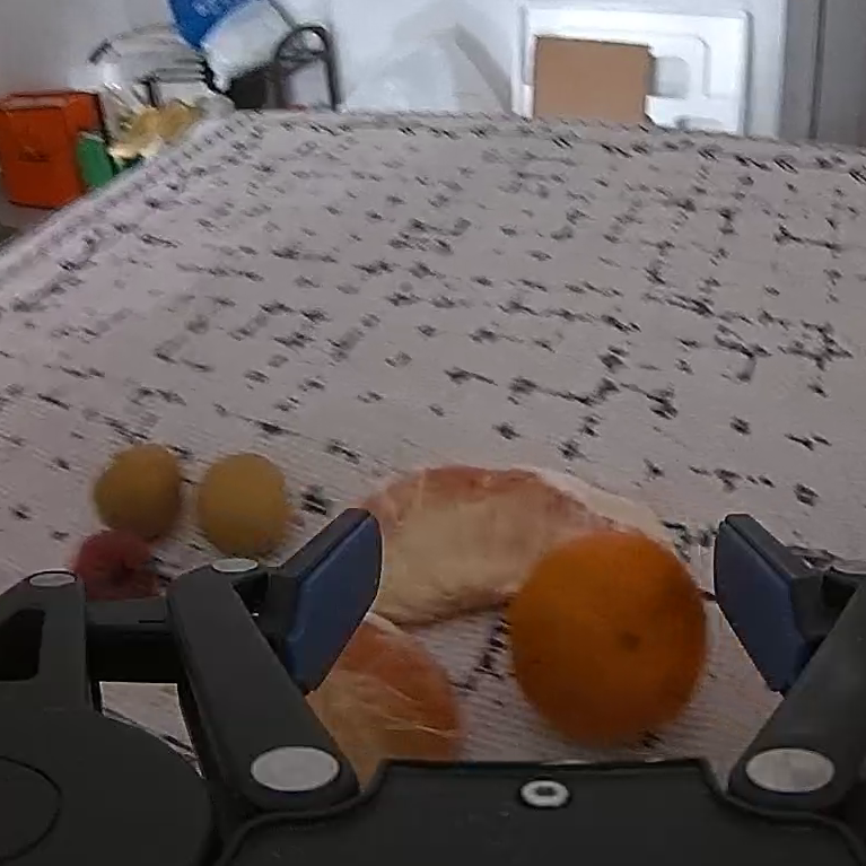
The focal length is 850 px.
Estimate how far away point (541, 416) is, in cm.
24.4
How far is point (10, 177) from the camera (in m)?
2.159
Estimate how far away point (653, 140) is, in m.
0.429
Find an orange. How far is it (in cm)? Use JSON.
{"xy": [605, 627], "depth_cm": 14.9}
